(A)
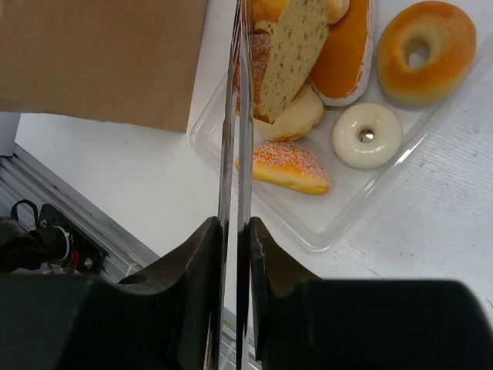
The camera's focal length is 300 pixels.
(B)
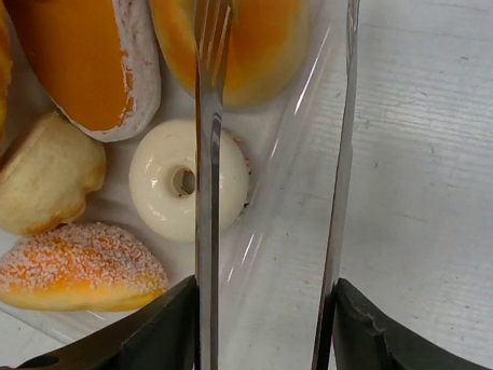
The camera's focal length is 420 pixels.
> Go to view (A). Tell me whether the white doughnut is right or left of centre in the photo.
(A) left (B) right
B
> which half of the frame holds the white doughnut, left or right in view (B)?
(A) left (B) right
A
